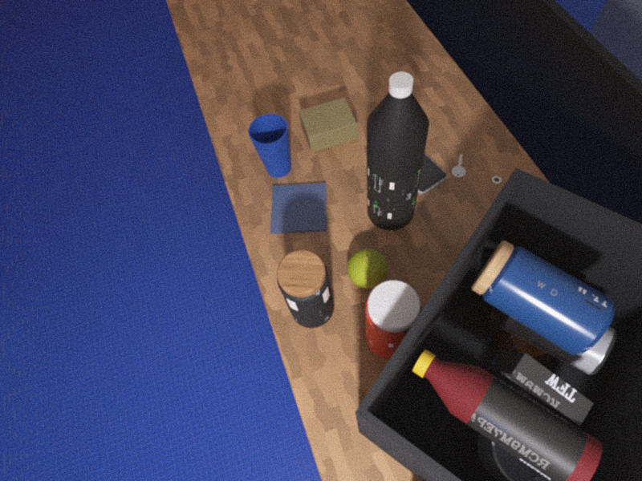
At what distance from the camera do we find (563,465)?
1.428 ft

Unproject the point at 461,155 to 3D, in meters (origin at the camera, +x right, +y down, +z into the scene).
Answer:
(0.279, -0.169, 0.880)

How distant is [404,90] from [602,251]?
34.6 cm

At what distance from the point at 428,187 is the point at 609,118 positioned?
0.34 meters

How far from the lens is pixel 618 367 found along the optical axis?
0.63m

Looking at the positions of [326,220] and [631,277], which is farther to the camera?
[326,220]

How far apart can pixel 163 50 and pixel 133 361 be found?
4.756 feet

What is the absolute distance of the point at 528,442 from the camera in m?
0.45

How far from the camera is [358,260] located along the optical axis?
0.73 meters

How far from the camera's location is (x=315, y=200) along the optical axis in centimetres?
85.6

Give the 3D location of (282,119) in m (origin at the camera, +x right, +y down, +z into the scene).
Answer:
(-0.072, -0.223, 0.822)

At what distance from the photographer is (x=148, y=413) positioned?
51.16 inches

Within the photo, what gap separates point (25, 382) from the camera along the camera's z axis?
137.8cm

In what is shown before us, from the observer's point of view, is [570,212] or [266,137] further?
[266,137]

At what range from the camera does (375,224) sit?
2.695ft

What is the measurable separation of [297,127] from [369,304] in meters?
0.51

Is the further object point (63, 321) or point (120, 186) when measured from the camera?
point (120, 186)

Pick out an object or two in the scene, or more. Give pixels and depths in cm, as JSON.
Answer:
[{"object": "key", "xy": [458, 169], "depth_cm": 86.4}, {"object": "box", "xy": [540, 385], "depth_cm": 47.3}, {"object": "jar", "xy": [390, 316], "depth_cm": 58.3}]
